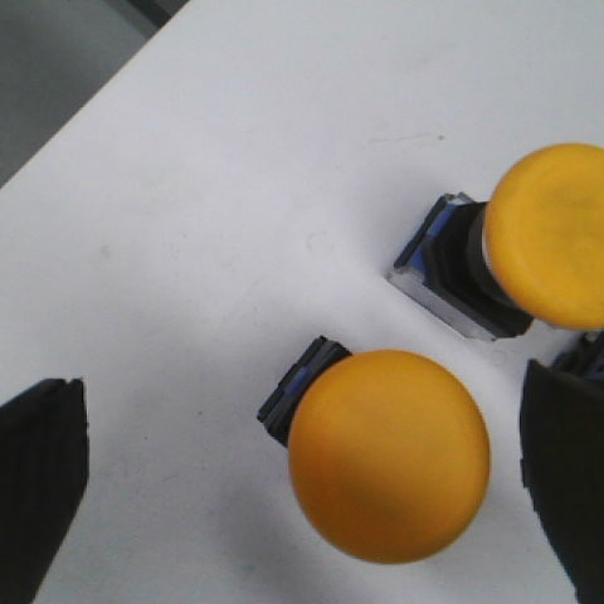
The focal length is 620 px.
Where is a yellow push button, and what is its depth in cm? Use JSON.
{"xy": [390, 443], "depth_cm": 11.5}
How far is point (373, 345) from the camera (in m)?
0.20
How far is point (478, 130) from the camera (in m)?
0.21
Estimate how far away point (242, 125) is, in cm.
20.0
